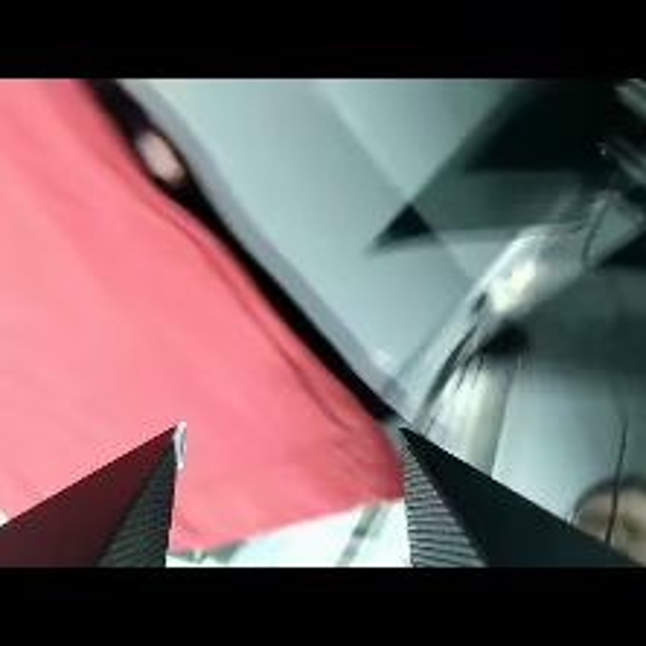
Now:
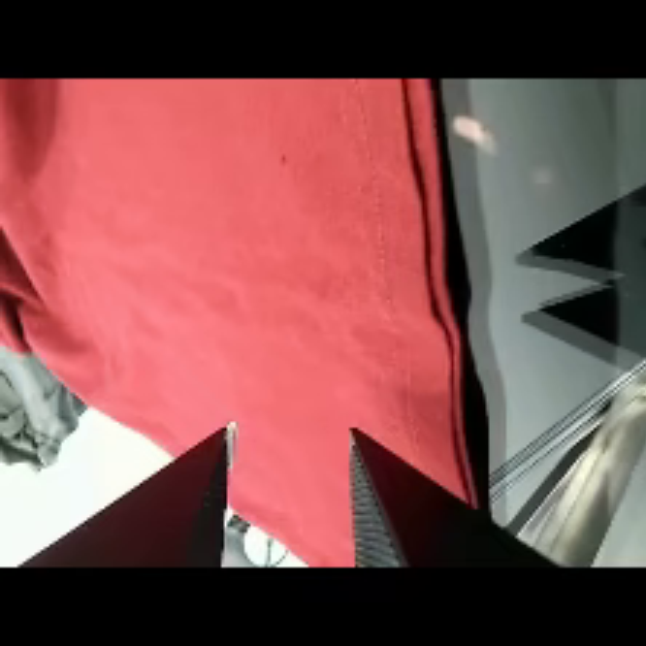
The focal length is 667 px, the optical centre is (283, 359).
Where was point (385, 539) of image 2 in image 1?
on the gripper
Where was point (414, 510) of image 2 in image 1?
on the gripper
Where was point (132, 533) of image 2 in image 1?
on the gripper
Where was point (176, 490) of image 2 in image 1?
on the gripper
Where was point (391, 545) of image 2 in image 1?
on the gripper
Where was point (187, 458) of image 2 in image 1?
on the gripper
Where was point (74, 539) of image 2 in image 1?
on the gripper
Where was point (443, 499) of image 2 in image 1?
on the gripper
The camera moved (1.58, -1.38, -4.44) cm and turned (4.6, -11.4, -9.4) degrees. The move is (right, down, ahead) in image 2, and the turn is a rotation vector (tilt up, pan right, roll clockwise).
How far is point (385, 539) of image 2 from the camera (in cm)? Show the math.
Match in image 1: it moves with the camera, so can't triangulate
Estimated depth ≈ 15.6 cm
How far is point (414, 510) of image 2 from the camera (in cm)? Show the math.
Match in image 1: it moves with the camera, so can't triangulate
Estimated depth ≈ 14.3 cm
